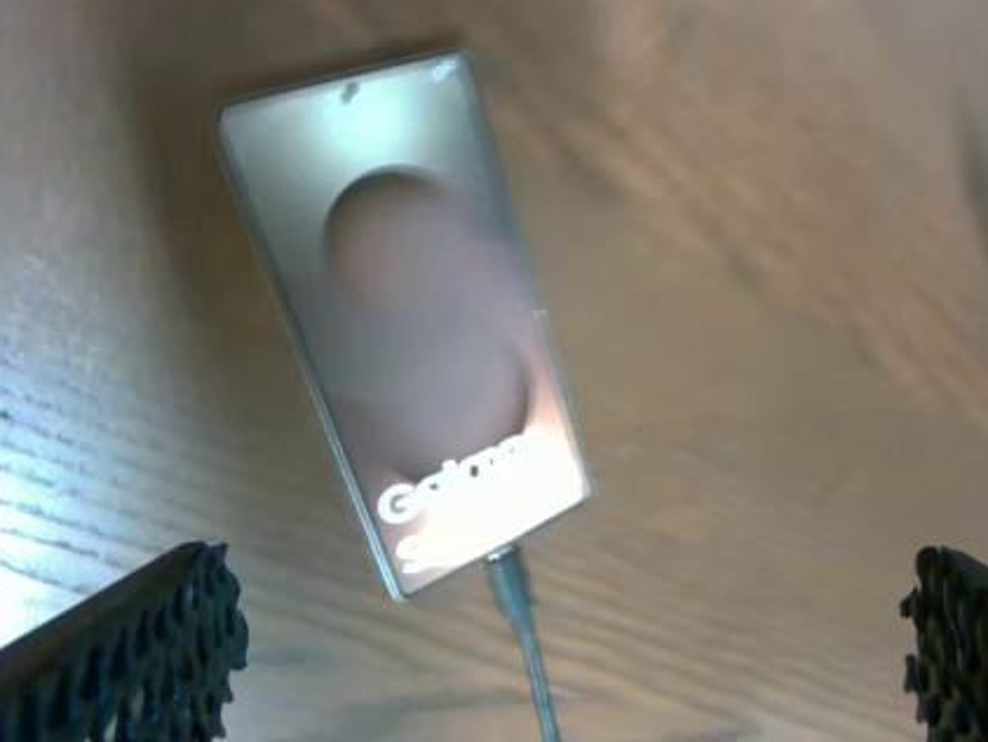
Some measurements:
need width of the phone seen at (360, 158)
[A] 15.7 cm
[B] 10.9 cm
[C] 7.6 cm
[C] 7.6 cm
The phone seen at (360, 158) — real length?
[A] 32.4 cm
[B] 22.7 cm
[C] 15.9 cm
[C] 15.9 cm
